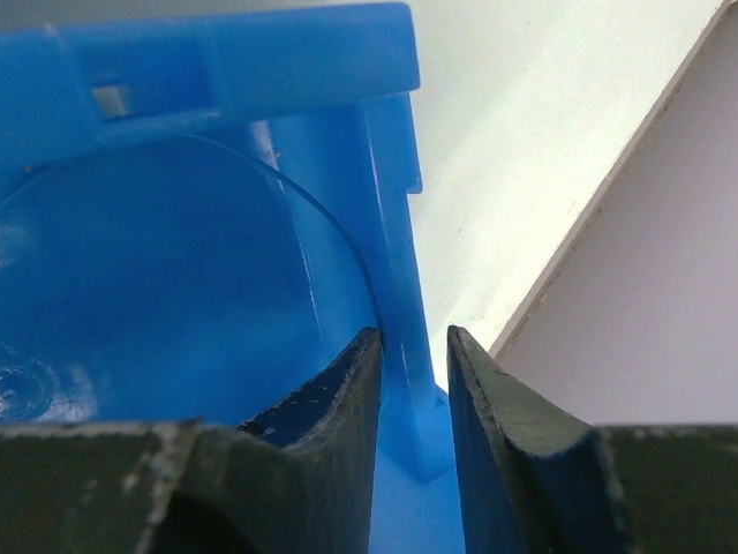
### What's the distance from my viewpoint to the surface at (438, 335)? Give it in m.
About 0.230 m.

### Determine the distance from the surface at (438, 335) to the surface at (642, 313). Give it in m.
About 0.131 m.

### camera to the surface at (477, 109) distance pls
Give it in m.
About 0.208 m.

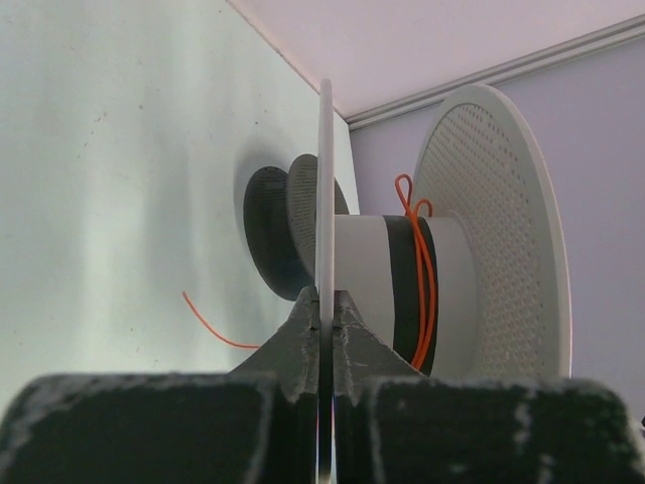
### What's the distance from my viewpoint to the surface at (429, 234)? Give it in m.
About 0.193 m.

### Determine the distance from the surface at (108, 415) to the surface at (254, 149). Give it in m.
About 0.597 m.

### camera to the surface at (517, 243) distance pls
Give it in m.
About 0.141 m.

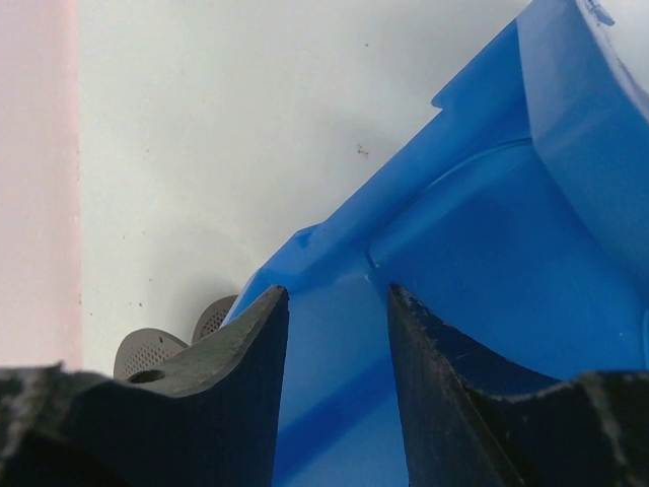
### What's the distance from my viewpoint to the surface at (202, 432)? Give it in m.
About 0.055 m.

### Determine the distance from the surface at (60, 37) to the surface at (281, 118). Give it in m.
About 0.292 m.

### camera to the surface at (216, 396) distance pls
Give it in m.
About 0.066 m.

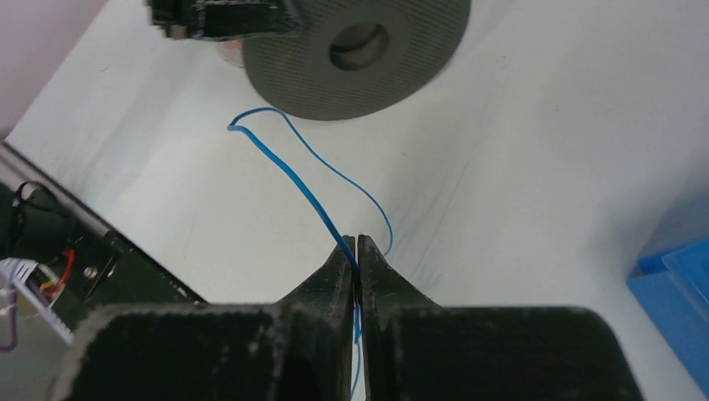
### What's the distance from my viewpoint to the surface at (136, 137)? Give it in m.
About 0.494 m.

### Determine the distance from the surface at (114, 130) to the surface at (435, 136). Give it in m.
About 0.451 m.

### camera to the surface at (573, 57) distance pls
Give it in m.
About 0.357 m.

